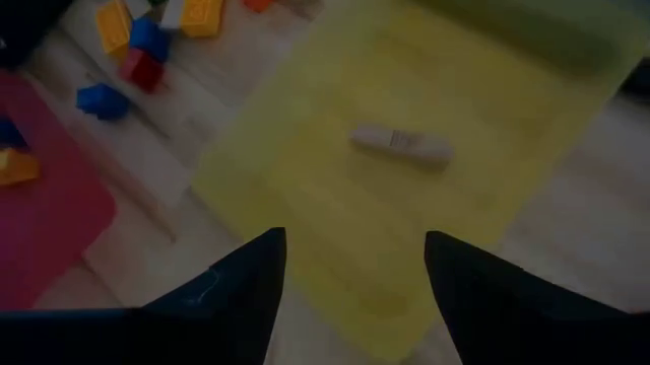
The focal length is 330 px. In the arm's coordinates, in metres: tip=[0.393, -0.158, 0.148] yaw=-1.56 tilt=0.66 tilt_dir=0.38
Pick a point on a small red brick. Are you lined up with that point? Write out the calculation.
Small red brick: at (140, 69)
Going straight down, the gripper lands at: (396, 256)
Offset right in the image ≈ -0.240 m
Offset up in the image ≈ 0.183 m
Image right, in the arm's axes = (cos(yaw), sin(yaw)) = (cos(-1.56), sin(-1.56)) = (0.011, -1.000)
Image up, in the arm's axes = (-sin(yaw), cos(yaw)) = (1.000, 0.011)
Move = offset right × image right + offset up × image up = -0.240 × (0.011, -1.000) + 0.183 × (1.000, 0.011) = (0.180, 0.242) m
Goal = tip + move = (0.393, -0.158) + (0.180, 0.242) = (0.573, 0.084) m
Distance to move = √(0.180² + 0.242²) = 0.302 m
Lined up (within 0.02 m)? 0.302 ≥ 0.02, so no
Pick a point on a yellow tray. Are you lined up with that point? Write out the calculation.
Yellow tray: at (391, 66)
Going straight down, the gripper lands at: (396, 256)
Offset right in the image ≈ 0.004 m
Offset up in the image ≈ 0.165 m
Image right, in the arm's axes = (cos(yaw), sin(yaw)) = (cos(-1.56), sin(-1.56)) = (0.011, -1.000)
Image up, in the arm's axes = (-sin(yaw), cos(yaw)) = (1.000, 0.011)
Move = offset right × image right + offset up × image up = 0.004 × (0.011, -1.000) + 0.165 × (1.000, 0.011) = (0.165, -0.002) m
Goal = tip + move = (0.393, -0.158) + (0.165, -0.002) = (0.558, -0.160) m
Distance to move = √(0.165² + (-0.002)²) = 0.165 m
Lined up (within 0.02 m)? 0.165 ≥ 0.02, so no
